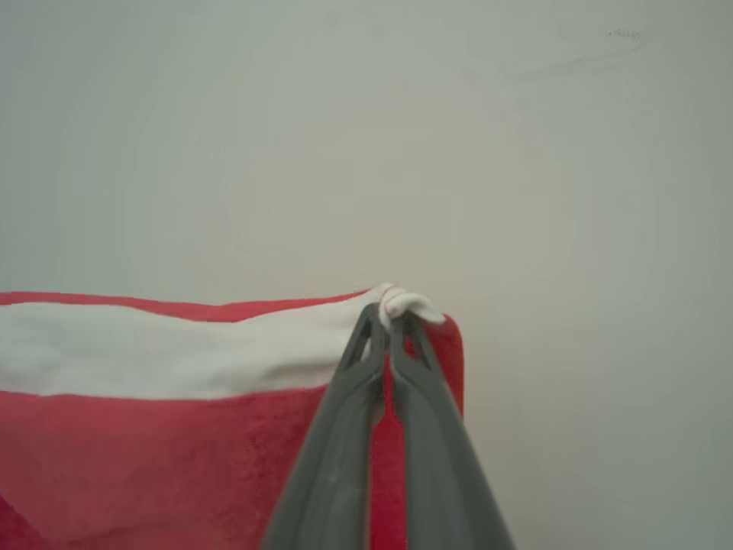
<question>Could you work out the distance between the point at [653, 500] and the point at [617, 145] in centimetres? Use a full sentence.</question>
<answer>The Euclidean distance from the point at [653, 500] to the point at [617, 145] measures 26.1 cm.</answer>
<question>Say whether the point at [578, 254] is located less than 50 cm from the camera that shot this.</question>
<answer>Yes.</answer>
<question>Straight-line distance, the point at [592, 184] to the point at [418, 131] in centimetres? Use a full sentence.</question>
<answer>The actual distance between the point at [592, 184] and the point at [418, 131] is close to 12.8 cm.</answer>
<question>distance camera the point at [653, 500]
Use centimetres. Use a full sentence.</question>
<answer>Relative to the camera, the point at [653, 500] sits at a depth of 24.4 cm.</answer>
<question>How far is the point at [592, 184] from where the picture was taken in centimetres? Use a full sentence.</question>
<answer>The point at [592, 184] has a depth from the camera of 24.6 cm.</answer>
<question>Let me know the depth of the point at [540, 191]. Use centimetres. Tell me briefly.</question>
<answer>The scene depth at the point at [540, 191] is 25.7 cm.</answer>
